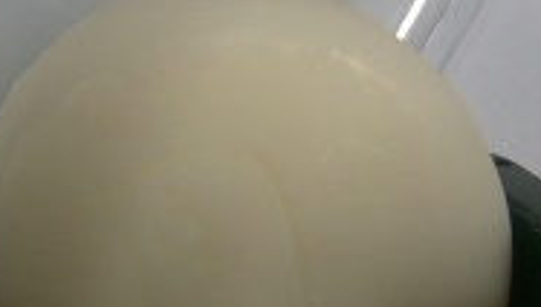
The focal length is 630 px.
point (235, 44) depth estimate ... 6 cm
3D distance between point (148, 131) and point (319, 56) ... 2 cm
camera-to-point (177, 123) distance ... 6 cm
